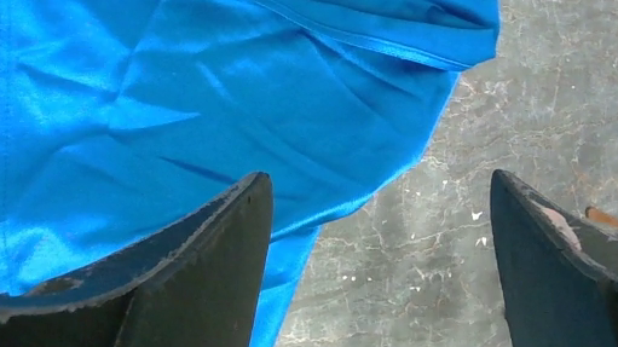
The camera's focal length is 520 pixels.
How far is the cloth located at (172,18) from the end effector fingertips? I need it in cm.
=> Approximately 19.1 centimeters
